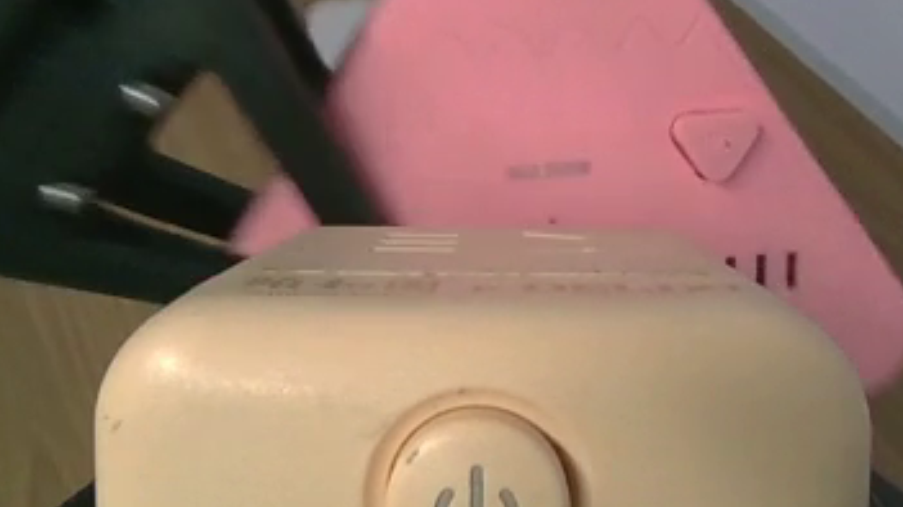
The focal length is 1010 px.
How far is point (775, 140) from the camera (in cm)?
20.1
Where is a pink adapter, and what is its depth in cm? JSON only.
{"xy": [546, 75], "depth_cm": 19.4}
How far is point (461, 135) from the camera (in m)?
0.193
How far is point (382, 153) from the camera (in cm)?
19.1
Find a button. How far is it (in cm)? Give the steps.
Position in the image: (477, 500)
Edge pixels: (382, 504), (569, 504)
Size in pixels = 569 - 382 = 187 px
Physical size ~ 1.3 cm
Distance = focal length * physical size / size in pixels = 1010 * 1.3 / 187 = 7.0 cm
